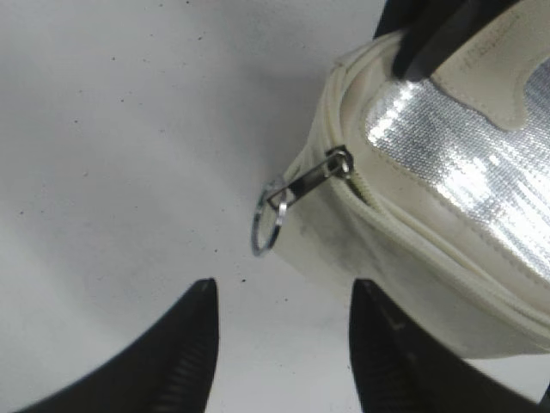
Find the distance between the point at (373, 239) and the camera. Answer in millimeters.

Roughly 158 mm.

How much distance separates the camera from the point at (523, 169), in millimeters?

Roughly 166 mm.

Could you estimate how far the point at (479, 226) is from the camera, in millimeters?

Roughly 154 mm.

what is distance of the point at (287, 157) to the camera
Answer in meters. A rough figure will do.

Roughly 0.29 m.

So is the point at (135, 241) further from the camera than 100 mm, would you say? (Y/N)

Y.

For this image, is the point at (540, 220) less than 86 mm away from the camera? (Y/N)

N.

